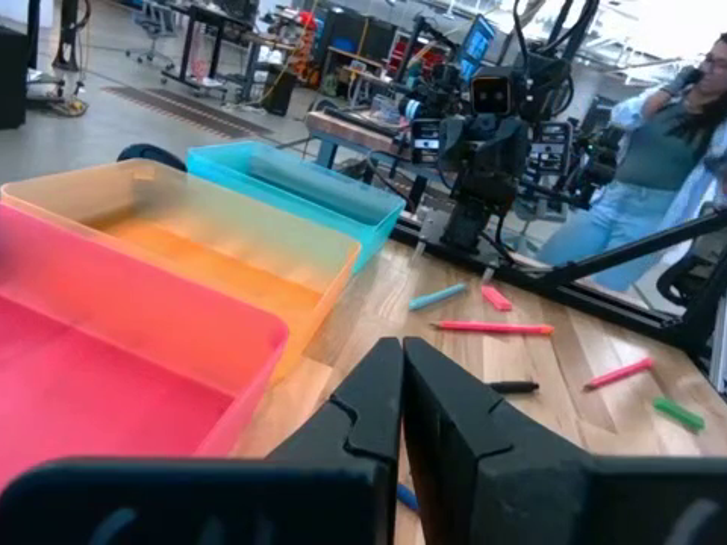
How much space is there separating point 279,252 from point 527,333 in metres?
0.316

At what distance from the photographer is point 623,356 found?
2.075ft

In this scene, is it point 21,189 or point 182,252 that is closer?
point 21,189

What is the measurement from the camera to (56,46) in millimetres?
3665

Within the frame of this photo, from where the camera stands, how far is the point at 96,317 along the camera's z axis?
348 millimetres

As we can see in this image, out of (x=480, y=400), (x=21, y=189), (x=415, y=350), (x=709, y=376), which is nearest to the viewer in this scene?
(x=480, y=400)

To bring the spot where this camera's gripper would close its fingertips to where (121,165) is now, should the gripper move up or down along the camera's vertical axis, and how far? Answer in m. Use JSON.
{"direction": "up", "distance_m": 0.129}

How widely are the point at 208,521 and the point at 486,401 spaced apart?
0.048 metres

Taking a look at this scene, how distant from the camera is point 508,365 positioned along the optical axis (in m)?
0.508

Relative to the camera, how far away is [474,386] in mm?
80

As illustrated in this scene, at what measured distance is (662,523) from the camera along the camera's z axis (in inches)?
1.45

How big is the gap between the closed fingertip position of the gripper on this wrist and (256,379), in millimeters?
171

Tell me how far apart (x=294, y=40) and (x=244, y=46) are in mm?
555

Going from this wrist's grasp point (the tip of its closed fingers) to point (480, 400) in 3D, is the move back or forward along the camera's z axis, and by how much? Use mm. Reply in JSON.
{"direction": "back", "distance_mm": 35}

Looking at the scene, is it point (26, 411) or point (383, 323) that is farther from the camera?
point (383, 323)

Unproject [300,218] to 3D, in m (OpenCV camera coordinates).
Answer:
(-0.065, -0.056, 0.510)

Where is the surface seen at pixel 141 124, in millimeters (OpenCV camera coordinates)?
(-1747, -1162, 3853)

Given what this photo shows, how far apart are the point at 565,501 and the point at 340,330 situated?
16.77 inches

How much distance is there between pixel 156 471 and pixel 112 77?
5.665 metres

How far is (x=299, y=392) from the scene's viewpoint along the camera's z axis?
36.5 centimetres

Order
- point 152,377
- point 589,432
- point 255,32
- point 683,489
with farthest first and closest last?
point 255,32, point 589,432, point 152,377, point 683,489

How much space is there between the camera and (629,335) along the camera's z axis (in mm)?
711

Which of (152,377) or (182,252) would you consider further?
(182,252)

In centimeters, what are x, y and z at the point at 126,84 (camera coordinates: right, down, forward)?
(-229.3, -182.4, 473.0)

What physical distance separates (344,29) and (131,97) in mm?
2011

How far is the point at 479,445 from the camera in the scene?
0.062m

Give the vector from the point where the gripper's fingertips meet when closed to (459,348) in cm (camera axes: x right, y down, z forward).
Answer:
(9.0, 6.0, 40.0)
